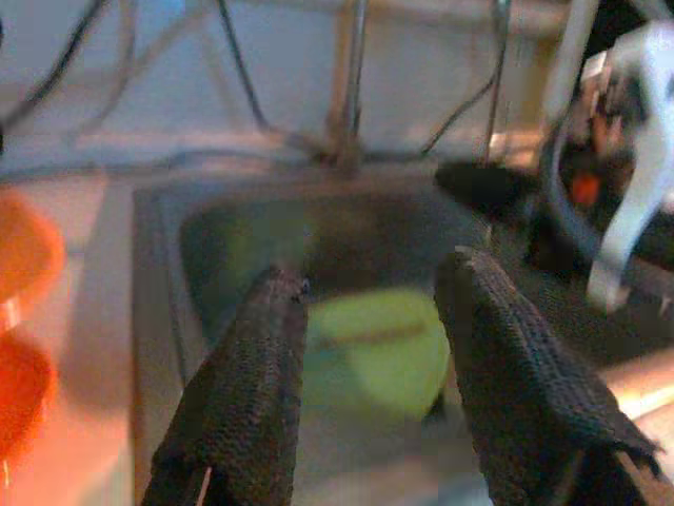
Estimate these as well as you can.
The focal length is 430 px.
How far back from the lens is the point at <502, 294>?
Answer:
3 inches, roughly.
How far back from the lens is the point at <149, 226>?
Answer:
15 inches, roughly.
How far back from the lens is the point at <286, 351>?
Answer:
3 inches, roughly.
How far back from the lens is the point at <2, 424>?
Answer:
7 inches, roughly.
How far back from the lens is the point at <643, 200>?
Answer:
6 inches, roughly.
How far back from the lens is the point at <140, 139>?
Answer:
19 inches, roughly.
